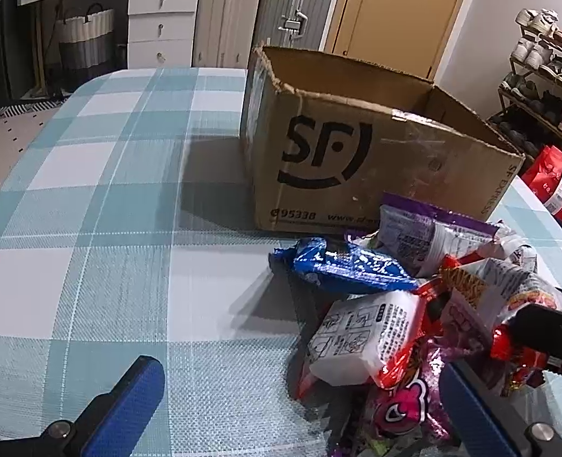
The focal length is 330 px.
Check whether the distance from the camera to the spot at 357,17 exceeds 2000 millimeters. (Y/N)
Y
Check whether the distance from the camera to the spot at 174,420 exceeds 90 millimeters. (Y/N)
Y
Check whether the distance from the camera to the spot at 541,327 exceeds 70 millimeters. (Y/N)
Y
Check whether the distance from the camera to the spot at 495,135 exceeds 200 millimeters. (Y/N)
Y
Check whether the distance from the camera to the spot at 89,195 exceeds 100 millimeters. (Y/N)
Y
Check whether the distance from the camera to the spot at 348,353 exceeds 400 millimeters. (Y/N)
N
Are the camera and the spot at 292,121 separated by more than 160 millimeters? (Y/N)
Y
